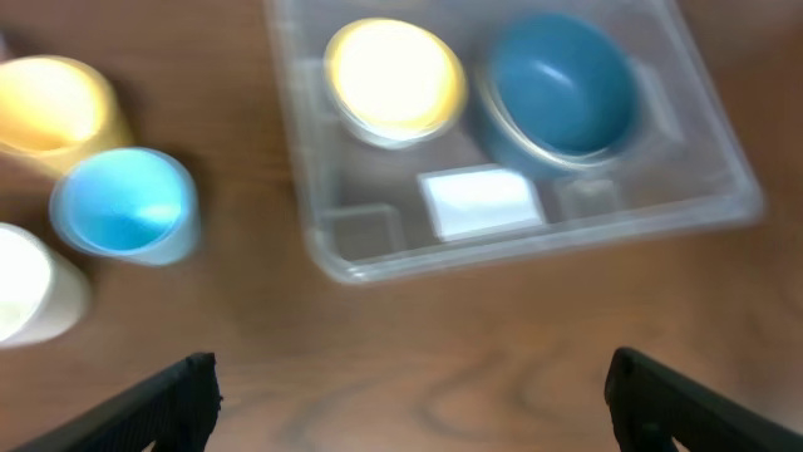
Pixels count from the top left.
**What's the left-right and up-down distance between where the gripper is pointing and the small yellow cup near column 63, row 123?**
left by 0.282 m, then up by 0.002 m

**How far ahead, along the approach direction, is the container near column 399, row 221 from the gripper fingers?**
about 0.299 m

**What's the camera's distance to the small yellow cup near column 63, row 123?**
about 0.333 m

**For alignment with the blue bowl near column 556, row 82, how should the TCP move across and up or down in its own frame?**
right by 0.171 m, then up by 0.017 m

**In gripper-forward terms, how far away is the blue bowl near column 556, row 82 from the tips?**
about 0.415 m

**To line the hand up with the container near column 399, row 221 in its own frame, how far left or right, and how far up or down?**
left by 0.005 m, then down by 0.103 m

